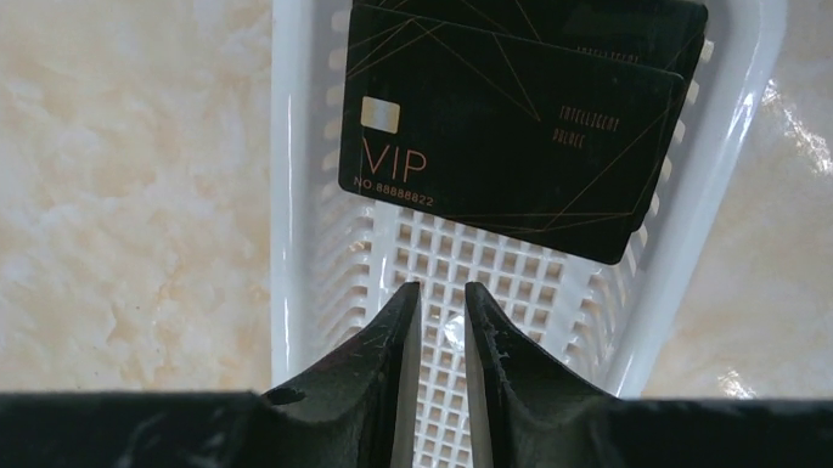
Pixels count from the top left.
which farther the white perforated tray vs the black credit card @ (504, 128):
white perforated tray
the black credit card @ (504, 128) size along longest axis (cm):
8.7
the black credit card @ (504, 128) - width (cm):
5.3
